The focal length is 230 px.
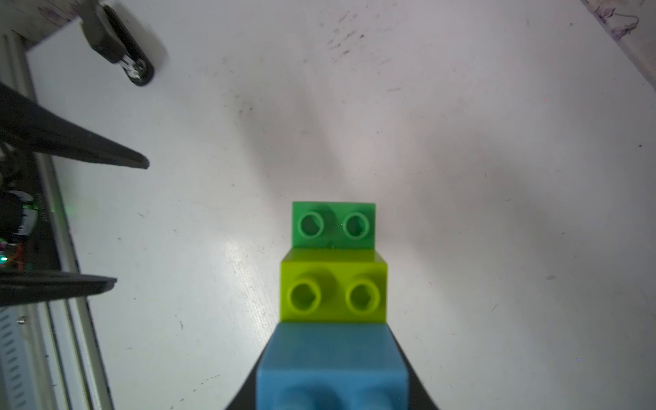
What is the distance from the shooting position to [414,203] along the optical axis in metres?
0.262

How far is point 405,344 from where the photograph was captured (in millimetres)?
245

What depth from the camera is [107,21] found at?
1.053 feet

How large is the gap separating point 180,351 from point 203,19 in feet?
1.401

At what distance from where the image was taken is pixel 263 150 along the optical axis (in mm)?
297

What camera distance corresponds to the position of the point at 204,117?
31.7 cm

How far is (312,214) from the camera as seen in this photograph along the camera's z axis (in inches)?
3.47

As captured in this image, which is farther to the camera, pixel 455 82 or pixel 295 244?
pixel 455 82

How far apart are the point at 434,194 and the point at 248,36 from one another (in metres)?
0.320

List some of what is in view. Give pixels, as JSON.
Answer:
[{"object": "blue brick", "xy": [331, 365]}]

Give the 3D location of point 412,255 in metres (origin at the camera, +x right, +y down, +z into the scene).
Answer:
(0.091, 0.054, 0.255)

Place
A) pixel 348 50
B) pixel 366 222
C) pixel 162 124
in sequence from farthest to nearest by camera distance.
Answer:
pixel 162 124, pixel 348 50, pixel 366 222

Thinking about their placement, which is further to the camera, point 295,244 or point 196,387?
point 196,387

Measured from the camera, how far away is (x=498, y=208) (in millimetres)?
248

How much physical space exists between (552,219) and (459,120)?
0.136 metres

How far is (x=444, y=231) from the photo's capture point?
0.253 m

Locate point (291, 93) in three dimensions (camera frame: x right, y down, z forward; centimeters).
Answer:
(-5.1, -13.4, 30.2)

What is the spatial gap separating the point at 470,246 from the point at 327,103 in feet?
0.749
